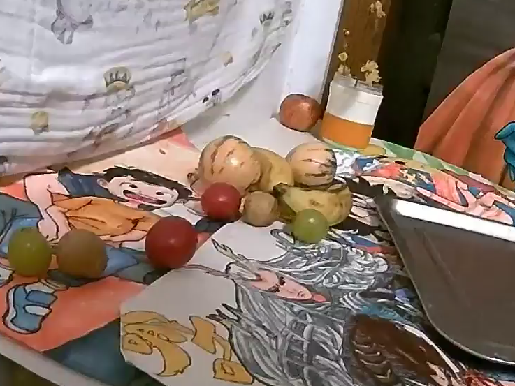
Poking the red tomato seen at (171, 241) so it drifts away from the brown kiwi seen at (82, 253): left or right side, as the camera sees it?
left

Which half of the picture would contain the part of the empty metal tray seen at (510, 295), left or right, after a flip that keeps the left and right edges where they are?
right

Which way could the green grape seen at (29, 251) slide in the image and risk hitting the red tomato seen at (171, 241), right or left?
right

